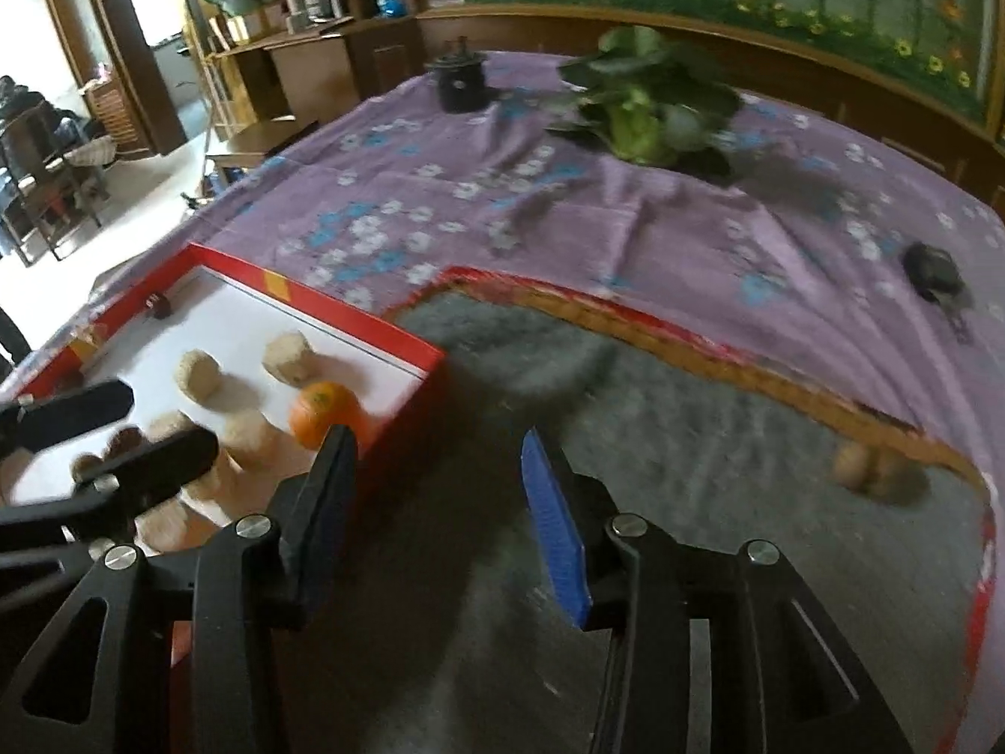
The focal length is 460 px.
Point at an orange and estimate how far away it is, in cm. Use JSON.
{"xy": [322, 405], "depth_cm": 19.3}
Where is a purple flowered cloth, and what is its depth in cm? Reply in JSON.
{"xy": [780, 264], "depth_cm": 24.6}
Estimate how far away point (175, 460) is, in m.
0.121
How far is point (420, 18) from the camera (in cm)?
124.2
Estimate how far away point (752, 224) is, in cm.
27.6
